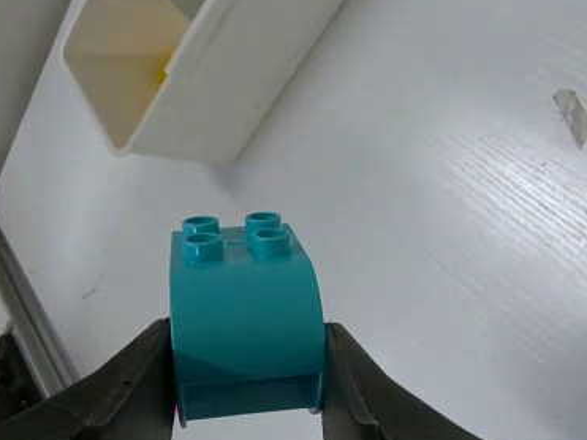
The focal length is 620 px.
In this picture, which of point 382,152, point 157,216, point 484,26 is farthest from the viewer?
point 157,216

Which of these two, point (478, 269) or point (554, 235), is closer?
point (554, 235)

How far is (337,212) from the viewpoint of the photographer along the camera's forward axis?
38.9cm

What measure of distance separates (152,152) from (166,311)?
13.9 centimetres

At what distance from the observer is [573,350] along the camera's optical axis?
0.936 ft

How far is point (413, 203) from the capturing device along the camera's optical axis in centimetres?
35.5

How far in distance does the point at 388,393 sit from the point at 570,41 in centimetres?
27.2

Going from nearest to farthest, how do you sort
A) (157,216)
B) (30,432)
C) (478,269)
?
(30,432), (478,269), (157,216)

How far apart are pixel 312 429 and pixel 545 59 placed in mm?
244

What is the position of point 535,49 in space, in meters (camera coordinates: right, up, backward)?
(0.123, 0.086, -0.324)

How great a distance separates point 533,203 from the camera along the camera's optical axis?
0.310m

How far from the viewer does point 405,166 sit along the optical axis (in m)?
0.362

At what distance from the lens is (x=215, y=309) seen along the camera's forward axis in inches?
5.17

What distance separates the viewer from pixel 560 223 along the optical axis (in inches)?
11.80

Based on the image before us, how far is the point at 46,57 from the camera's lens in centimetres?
70.9

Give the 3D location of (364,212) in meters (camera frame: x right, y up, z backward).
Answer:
(0.042, 0.004, -0.376)

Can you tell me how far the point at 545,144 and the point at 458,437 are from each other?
10.31 inches

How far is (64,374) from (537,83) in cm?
46.8

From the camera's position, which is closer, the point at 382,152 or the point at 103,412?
the point at 103,412

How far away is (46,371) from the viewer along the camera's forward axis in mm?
572

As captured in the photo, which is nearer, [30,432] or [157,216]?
[30,432]

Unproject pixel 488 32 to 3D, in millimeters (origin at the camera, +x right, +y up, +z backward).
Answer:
(105, 101, -343)

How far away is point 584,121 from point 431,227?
92mm
